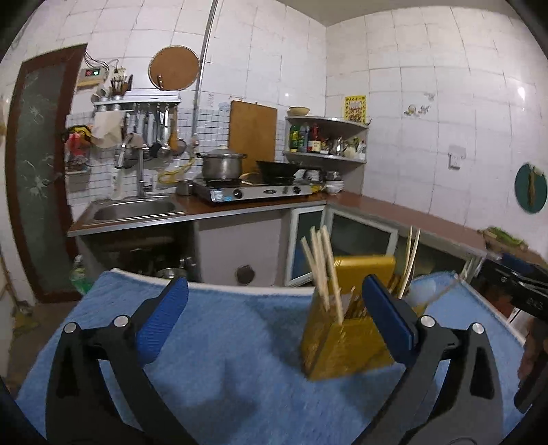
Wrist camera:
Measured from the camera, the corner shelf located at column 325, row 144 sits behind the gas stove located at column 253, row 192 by 60.7cm.
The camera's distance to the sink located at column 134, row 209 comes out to 92.7cm.
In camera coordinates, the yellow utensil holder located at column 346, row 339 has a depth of 20.8cm.
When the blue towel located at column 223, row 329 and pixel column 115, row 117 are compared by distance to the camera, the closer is the blue towel located at column 223, row 329.
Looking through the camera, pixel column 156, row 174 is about 121.7cm away.
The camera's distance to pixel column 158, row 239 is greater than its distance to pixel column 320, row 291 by 66.3cm.
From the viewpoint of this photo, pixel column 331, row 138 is 177.6cm away.
